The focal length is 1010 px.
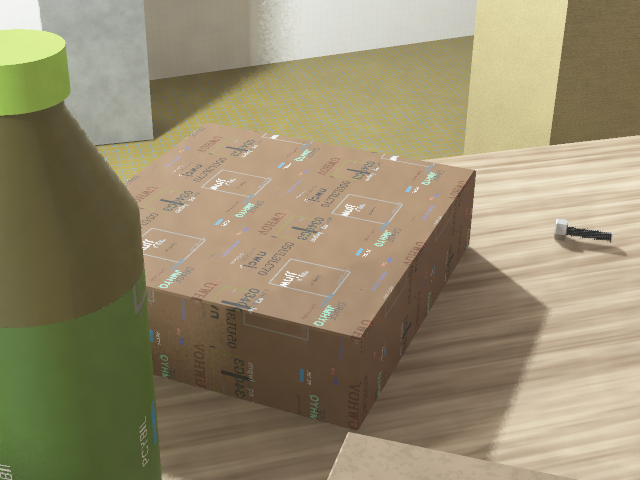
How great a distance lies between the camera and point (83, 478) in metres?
0.296

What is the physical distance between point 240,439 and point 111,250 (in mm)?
131

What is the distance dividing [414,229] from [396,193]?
0.035 metres

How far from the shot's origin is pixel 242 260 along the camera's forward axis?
0.411 meters

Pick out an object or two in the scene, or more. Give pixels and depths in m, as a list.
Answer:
- box [294, 265]: 0.408 m

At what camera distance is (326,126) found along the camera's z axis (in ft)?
7.672

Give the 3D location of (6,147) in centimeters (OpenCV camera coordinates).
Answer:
(-8.0, -2.4, 25.8)

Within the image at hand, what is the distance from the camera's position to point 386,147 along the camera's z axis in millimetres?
2237

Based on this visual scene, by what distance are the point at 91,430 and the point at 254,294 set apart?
112mm

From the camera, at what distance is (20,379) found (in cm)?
27.4

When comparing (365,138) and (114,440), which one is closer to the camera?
(114,440)

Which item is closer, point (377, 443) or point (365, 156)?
point (377, 443)

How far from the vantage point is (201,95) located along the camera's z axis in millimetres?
2504

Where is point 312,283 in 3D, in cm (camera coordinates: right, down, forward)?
(-0.3, 1.7, 39.6)

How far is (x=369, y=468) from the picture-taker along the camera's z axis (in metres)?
0.317

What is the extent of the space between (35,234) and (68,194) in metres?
0.014

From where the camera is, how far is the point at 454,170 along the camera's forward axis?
1.607 feet

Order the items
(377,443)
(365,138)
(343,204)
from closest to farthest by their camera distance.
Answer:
(377,443), (343,204), (365,138)
